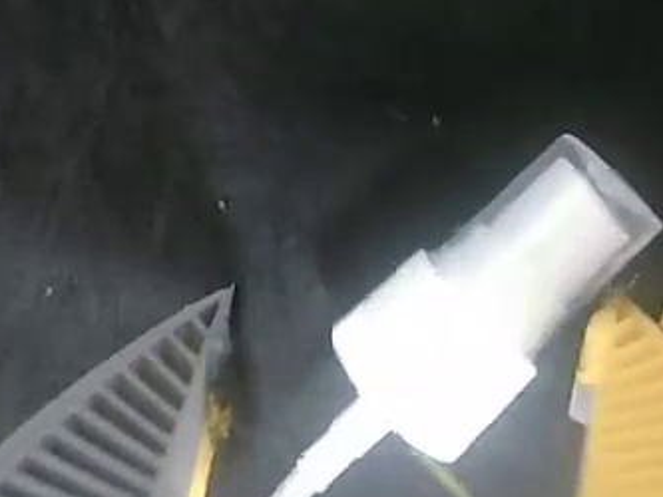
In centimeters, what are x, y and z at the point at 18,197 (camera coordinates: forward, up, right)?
(13.0, 0.7, -4.5)

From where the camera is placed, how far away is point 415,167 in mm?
128

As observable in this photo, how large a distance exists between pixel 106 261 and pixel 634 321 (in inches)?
2.98

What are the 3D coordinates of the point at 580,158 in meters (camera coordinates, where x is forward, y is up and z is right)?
(0.122, 0.012, 0.034)

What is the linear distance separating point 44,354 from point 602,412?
8.4 centimetres

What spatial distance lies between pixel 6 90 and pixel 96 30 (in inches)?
0.61

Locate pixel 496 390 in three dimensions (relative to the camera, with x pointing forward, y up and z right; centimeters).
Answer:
(11.9, -1.8, 2.2)

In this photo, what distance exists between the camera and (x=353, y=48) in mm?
119

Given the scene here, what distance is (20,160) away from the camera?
12.7 centimetres

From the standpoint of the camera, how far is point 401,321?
0.392 ft

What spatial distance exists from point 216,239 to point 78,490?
1.83 inches

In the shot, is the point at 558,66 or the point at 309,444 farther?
the point at 309,444

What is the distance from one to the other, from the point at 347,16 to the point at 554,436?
77 mm

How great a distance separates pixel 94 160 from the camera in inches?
5.00

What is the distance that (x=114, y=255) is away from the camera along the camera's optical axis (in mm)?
134

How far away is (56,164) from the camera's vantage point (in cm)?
12.7

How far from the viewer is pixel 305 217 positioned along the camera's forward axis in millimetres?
131

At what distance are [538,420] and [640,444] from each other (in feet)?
0.149

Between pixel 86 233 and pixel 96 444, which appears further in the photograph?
pixel 86 233

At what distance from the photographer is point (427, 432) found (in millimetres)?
121

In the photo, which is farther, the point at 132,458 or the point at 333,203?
the point at 333,203
